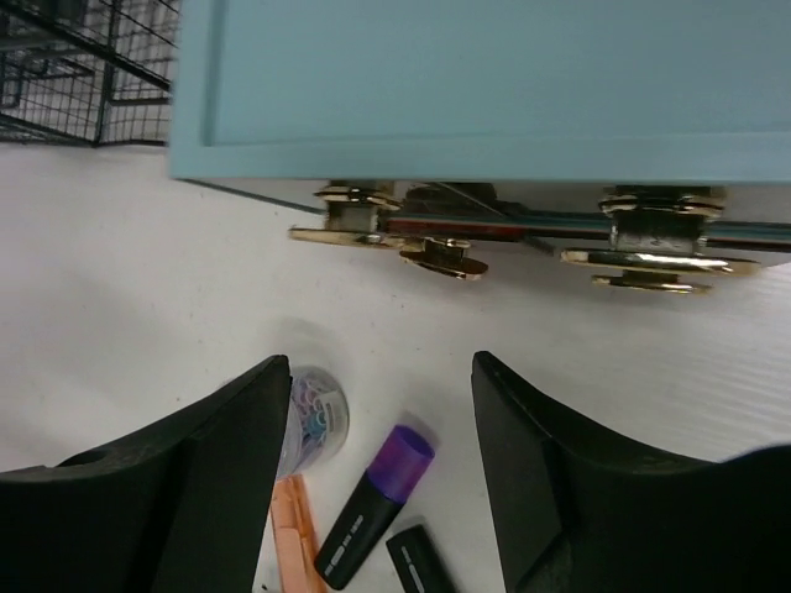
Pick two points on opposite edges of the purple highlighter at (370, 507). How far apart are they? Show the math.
Real span ≈ 2.5 cm
Opposite edges: (351, 495), (390, 520)
Span in the image = sqrt((390 - 351)^2 + (520 - 495)^2) = 46 px
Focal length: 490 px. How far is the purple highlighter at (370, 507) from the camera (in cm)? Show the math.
Distance from the camera = focal length * real span / span in the image = 490 * 2.5 / 46 = 26.6 cm
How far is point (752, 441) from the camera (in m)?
0.19
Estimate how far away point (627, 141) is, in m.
0.08
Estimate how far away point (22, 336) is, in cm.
45.4
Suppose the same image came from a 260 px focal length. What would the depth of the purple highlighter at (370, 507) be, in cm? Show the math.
Distance from the camera = focal length * real span / span in the image = 260 * 2.5 / 46 = 14.1 cm
